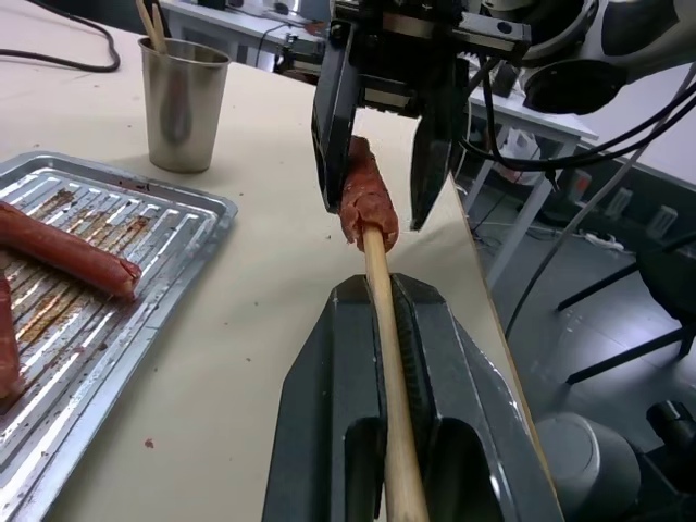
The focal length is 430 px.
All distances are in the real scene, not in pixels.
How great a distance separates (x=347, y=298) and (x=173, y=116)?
0.290m

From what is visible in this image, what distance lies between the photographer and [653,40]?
0.279m

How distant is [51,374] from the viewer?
16.4cm

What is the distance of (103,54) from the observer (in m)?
0.549

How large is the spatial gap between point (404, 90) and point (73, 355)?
0.171 m

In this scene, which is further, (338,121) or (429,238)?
(429,238)

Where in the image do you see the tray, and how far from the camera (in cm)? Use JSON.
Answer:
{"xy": [131, 218], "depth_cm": 26.3}

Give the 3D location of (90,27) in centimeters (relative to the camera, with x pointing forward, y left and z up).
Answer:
(64.0, 37.8, 35.9)

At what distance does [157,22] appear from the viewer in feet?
0.971

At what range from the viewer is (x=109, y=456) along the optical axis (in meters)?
0.145

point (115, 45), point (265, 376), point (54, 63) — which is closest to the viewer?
point (265, 376)

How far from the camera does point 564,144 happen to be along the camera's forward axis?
128.6 centimetres

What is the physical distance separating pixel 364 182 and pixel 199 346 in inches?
4.24

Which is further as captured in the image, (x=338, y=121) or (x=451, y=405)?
(x=338, y=121)

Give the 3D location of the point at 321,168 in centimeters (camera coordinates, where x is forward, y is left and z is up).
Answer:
(16.4, 0.8, 3.7)

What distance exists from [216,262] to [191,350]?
0.070 metres

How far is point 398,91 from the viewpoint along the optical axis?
0.172 meters

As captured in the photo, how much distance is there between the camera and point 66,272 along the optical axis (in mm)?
210

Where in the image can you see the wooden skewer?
[382, 326]
